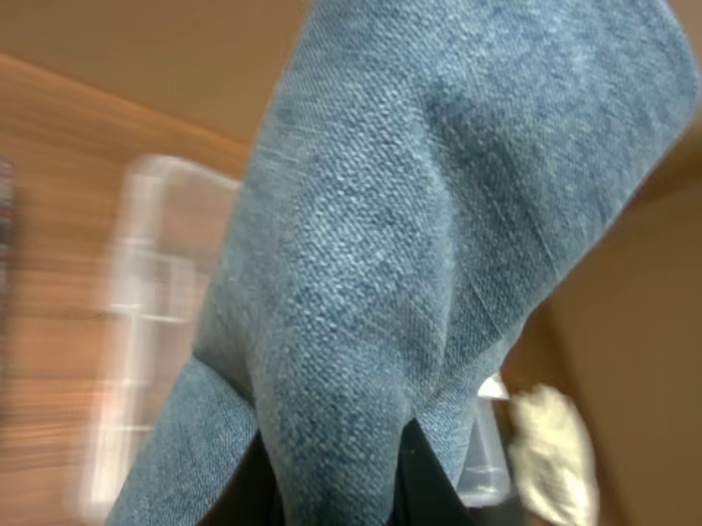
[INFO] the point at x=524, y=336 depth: 925 millimetres.
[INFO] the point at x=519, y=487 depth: 674 millimetres.
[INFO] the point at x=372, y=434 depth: 69 millimetres.
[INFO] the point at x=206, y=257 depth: 487 millimetres.
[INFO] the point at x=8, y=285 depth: 383 millimetres.
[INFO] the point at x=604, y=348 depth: 974 millimetres.
